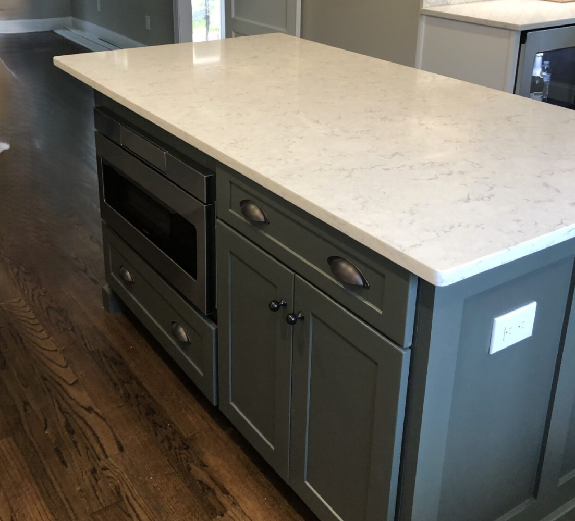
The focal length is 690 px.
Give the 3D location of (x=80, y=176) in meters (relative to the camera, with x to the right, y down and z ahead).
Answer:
(-1.25, -0.51, 4.16)

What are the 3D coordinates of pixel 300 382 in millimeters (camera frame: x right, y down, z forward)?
(30, 277, 1557)

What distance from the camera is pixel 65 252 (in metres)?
3.21

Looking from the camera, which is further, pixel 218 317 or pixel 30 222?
pixel 30 222

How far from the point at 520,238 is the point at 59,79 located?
19.7 feet

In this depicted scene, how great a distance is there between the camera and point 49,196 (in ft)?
12.7

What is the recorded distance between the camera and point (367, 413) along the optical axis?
1361 mm

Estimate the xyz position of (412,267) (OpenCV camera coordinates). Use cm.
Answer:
(20, 1, 110)

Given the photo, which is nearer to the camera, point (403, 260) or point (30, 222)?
point (403, 260)

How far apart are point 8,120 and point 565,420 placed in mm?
4781

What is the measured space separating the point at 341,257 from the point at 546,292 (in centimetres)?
42

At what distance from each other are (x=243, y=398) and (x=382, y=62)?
1.29 meters

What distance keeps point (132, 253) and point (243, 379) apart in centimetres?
75

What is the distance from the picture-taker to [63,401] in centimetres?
223

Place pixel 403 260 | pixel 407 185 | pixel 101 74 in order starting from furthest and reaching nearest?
pixel 101 74
pixel 407 185
pixel 403 260

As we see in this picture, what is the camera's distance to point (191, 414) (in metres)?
2.18

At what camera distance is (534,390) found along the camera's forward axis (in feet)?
4.79

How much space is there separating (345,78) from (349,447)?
1.23m

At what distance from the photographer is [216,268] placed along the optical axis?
1.82m

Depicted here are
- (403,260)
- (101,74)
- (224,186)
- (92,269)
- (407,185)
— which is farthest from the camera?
(92,269)

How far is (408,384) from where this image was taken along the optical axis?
1254mm

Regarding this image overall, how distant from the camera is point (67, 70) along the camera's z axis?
87.4 inches

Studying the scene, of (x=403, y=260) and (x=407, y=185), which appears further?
(x=407, y=185)
